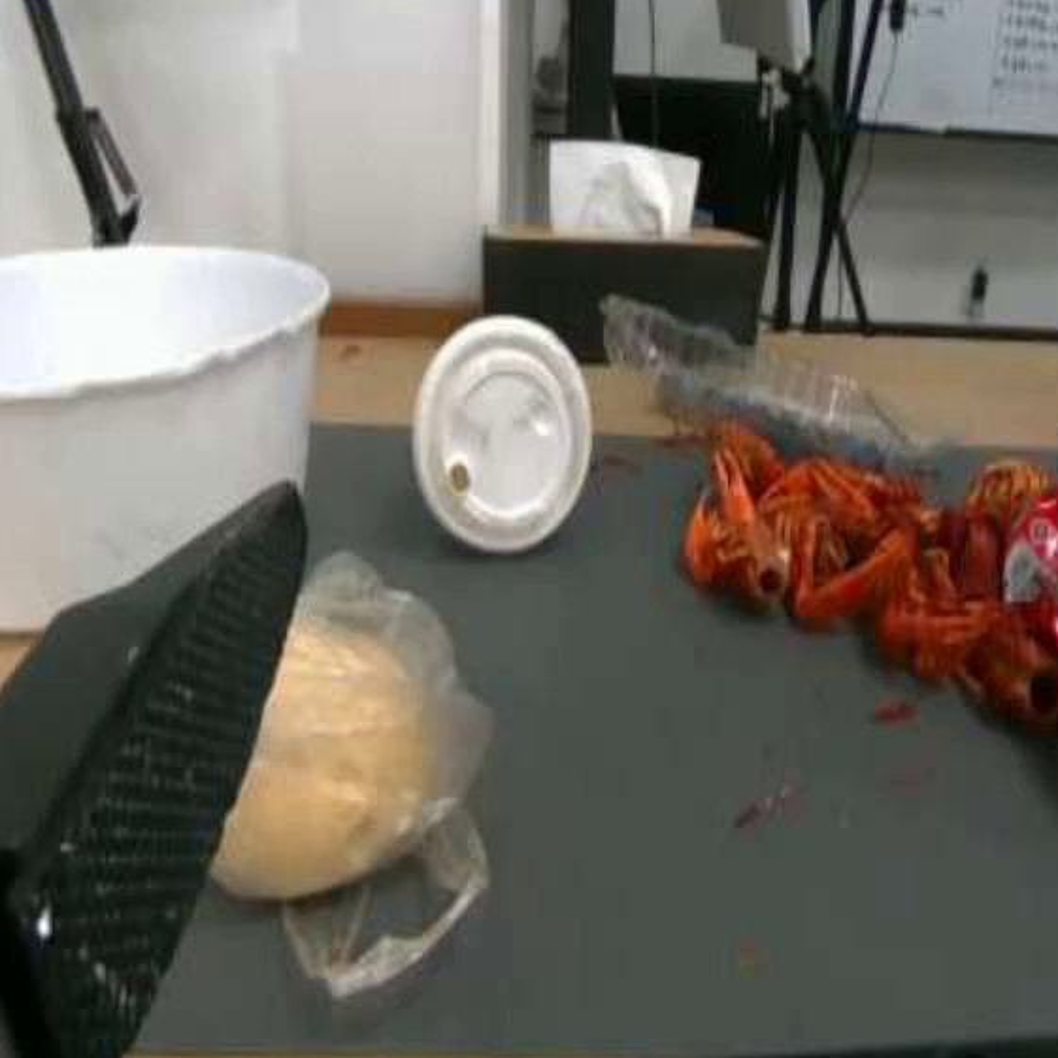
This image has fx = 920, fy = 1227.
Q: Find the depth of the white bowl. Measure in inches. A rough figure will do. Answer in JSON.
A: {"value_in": 14}
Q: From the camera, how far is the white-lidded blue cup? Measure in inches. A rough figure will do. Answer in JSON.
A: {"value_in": 18}
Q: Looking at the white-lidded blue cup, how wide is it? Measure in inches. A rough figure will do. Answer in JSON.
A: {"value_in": 4}
